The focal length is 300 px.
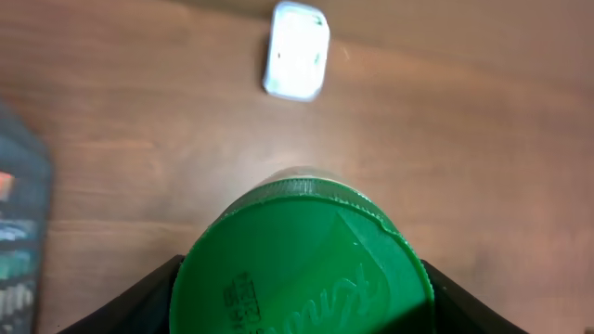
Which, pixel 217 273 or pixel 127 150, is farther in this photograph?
pixel 127 150

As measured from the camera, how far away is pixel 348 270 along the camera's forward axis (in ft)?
0.234

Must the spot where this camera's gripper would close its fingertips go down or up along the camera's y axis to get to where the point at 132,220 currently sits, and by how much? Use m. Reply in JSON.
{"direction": "down", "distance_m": 0.042}

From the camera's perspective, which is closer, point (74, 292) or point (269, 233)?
point (269, 233)

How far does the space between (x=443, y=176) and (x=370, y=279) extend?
1.966 feet

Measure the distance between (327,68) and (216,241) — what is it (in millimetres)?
553

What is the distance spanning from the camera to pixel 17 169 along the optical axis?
0.370m

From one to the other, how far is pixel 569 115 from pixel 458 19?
37.9 cm

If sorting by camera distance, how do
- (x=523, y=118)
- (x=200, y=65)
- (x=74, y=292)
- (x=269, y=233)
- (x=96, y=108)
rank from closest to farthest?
(x=269, y=233) < (x=74, y=292) < (x=96, y=108) < (x=200, y=65) < (x=523, y=118)

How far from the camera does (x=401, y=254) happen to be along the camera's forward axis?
7.3 centimetres

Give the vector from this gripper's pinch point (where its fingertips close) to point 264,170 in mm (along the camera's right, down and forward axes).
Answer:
(-55, -30, 407)

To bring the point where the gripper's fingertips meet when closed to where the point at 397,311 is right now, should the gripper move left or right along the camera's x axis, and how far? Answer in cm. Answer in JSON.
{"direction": "right", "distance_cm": 2.5}

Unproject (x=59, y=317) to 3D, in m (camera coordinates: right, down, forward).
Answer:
(-0.309, 0.194, 0.386)

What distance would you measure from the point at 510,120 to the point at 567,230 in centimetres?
27.8

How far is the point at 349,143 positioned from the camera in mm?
558

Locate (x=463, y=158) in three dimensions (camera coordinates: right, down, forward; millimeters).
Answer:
(347, -21, 630)

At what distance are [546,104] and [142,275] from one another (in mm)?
944

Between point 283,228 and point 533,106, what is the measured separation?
2.906 ft

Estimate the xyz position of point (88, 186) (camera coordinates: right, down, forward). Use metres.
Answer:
(-0.298, 0.026, 0.425)

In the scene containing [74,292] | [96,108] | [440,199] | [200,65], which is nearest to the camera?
[74,292]

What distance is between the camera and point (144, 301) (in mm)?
66

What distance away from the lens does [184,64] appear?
1.639 ft

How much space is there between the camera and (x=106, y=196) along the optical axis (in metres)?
0.428

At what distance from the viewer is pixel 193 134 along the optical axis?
1.578 feet

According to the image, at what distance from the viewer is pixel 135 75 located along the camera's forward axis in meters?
0.474

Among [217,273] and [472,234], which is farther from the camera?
[472,234]

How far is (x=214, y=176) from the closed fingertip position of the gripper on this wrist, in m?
0.404
